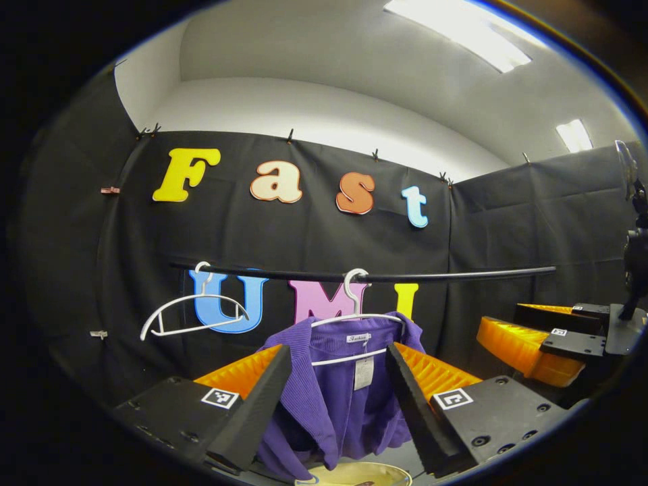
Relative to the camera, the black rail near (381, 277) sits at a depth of 358 mm.
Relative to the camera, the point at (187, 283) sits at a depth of 757 mm.
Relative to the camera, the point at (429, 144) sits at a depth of 1727 mm.
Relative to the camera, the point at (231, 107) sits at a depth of 1338 mm.
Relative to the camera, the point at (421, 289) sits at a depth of 1037 mm.
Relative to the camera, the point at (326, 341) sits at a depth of 348 mm.
